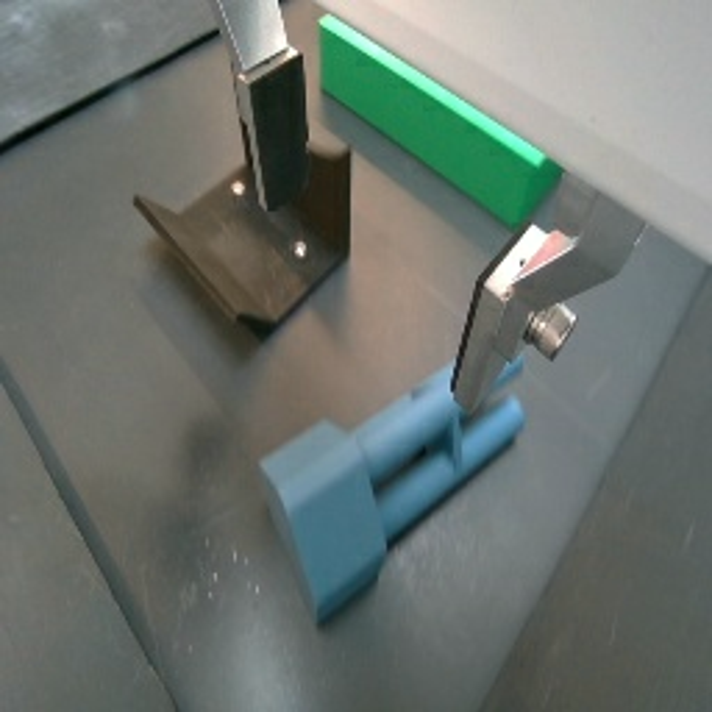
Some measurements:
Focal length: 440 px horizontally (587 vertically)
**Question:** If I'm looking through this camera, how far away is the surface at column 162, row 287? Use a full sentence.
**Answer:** The distance from the camera to the surface at column 162, row 287 is 0.325 metres.

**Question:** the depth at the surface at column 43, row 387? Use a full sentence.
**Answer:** The camera sees the surface at column 43, row 387 at a depth of 0.285 metres.

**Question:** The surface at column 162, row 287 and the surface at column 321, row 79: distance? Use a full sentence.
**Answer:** In the real scene, the surface at column 162, row 287 and the surface at column 321, row 79 are separated by 0.235 metres, point to point.

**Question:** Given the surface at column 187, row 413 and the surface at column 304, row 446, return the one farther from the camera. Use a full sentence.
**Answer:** Between the surface at column 187, row 413 and the surface at column 304, row 446, the more distant from the lens is the surface at column 187, row 413.

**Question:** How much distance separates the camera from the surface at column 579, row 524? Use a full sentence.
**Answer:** The surface at column 579, row 524 is at a depth of 0.243 metres.

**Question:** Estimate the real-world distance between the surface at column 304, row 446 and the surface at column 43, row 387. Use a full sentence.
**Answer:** Taking depth into account, the surface at column 304, row 446 and the surface at column 43, row 387 are 0.192 metres apart.

